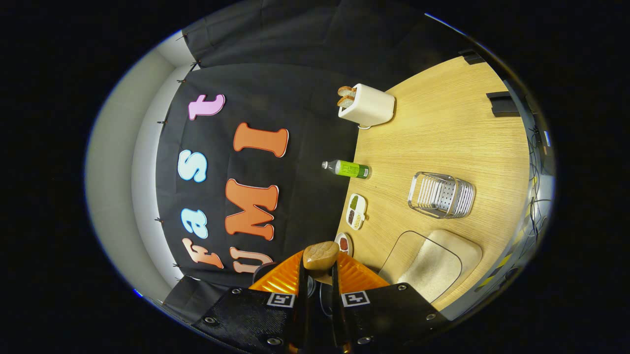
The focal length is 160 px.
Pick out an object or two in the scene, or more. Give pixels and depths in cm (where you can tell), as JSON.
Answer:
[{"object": "wooden spoon", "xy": [320, 256], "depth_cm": 10.8}, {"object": "wire holder", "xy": [442, 201]}]

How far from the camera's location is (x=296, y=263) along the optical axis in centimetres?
11.3

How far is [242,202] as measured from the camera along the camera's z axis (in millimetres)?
796

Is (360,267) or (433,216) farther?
(433,216)

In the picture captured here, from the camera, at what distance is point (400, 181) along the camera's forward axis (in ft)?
1.423

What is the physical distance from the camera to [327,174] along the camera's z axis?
2.786 ft

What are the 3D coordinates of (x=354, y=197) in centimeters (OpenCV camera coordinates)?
(17.7, 9.3, 72.1)

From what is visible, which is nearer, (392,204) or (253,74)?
(392,204)

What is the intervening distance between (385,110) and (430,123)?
0.184 m

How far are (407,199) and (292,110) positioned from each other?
0.719 metres

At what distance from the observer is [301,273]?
96mm

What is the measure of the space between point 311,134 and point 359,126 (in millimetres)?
258

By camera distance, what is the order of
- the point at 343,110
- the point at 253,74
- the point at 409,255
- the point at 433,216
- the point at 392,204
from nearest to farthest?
the point at 433,216, the point at 409,255, the point at 392,204, the point at 343,110, the point at 253,74

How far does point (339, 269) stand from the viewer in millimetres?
103

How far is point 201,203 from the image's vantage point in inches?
29.80

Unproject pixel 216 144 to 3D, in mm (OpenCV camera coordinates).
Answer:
(-558, -225, 725)

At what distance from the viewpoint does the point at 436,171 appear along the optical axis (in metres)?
0.292

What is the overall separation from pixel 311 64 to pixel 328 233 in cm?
113.9
